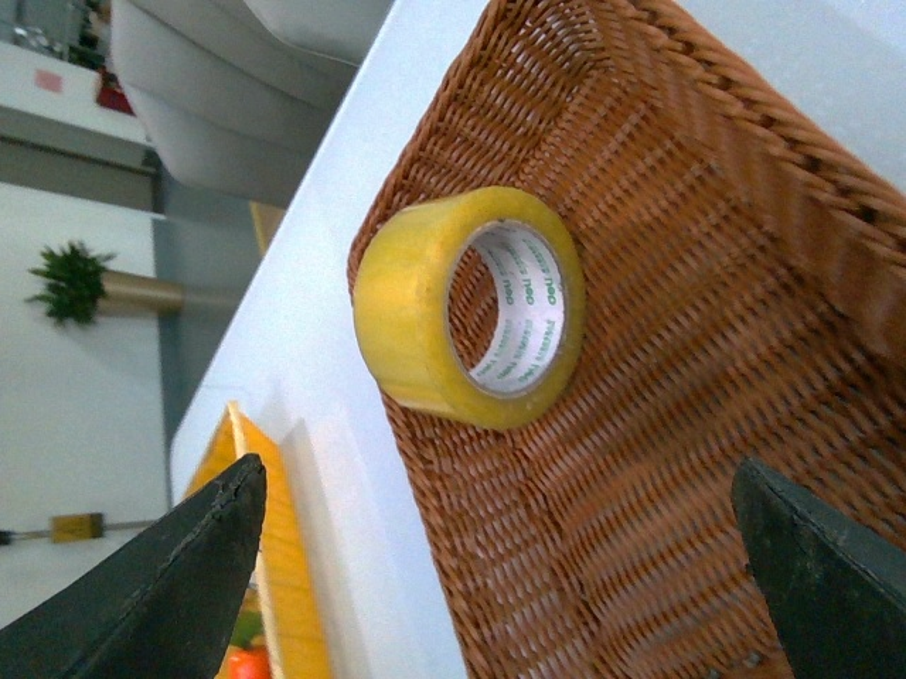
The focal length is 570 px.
To move the basket at pixel (741, 244) to the centre of the picture, should it be slid right or left?
left
Imagine wiping the image blank with a sideways stroke beginning at the left border. Does the basket at pixel (741, 244) vanish ahead of the centre point?
no
